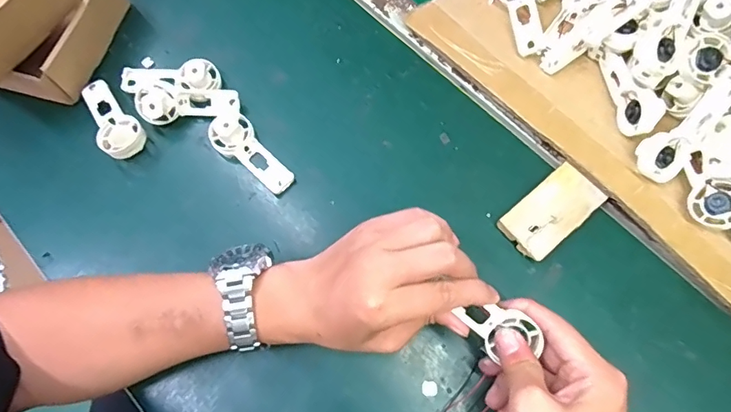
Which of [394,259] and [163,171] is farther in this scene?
[163,171]

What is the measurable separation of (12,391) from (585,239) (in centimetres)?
46.3

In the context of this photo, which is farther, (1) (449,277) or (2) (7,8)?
(2) (7,8)

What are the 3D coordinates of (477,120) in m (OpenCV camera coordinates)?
(0.107, -0.082, 0.456)

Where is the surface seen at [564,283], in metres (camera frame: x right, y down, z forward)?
(0.170, 0.066, 0.407)

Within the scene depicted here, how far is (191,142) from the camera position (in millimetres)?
465

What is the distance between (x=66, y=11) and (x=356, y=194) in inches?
12.85

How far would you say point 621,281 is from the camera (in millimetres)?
408

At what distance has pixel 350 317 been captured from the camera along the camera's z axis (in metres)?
0.310

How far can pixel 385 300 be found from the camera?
0.298 metres

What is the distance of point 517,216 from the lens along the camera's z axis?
411mm

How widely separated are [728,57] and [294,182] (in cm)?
37.6

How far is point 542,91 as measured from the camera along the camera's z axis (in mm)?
445

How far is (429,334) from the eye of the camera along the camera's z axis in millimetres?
398

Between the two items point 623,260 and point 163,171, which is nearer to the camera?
point 623,260

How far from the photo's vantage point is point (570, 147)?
42.3cm

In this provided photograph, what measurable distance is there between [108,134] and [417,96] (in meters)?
0.295

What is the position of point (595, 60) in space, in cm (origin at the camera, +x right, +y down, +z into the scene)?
(21.9, -13.9, 45.4)

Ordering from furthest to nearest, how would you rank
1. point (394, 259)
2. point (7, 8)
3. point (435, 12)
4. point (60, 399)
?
point (435, 12)
point (7, 8)
point (60, 399)
point (394, 259)

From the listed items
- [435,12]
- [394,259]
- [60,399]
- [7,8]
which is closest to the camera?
[394,259]

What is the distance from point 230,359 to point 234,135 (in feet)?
0.647

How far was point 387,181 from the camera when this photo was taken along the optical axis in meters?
0.442

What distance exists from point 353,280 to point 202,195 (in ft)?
0.652
